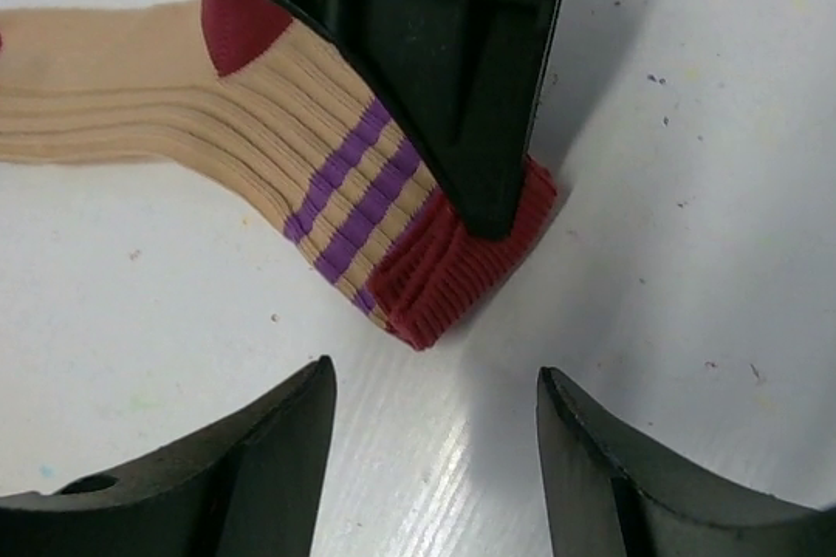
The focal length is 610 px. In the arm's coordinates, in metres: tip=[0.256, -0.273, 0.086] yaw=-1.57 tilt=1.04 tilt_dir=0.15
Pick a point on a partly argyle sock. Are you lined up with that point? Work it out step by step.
Partly argyle sock: at (219, 85)
Going straight down, the gripper lands at: (495, 384)
Error right in the picture ≈ -0.114 m
Error up in the picture ≈ 0.123 m
Picture right, in the arm's axes = (cos(yaw), sin(yaw)) = (cos(-1.57), sin(-1.57)) = (0.001, -1.000)
Picture up, in the arm's axes = (-sin(yaw), cos(yaw)) = (1.000, 0.001)
Move = error right × picture right + error up × picture up = -0.114 × (0.001, -1.000) + 0.123 × (1.000, 0.001) = (0.123, 0.114) m
Goal = tip + move = (0.256, -0.273) + (0.123, 0.114) = (0.379, -0.159) m
Distance to move = √(0.123² + 0.114²) = 0.168 m
Lined up (within 0.02 m)? 0.168 ≥ 0.02, so no
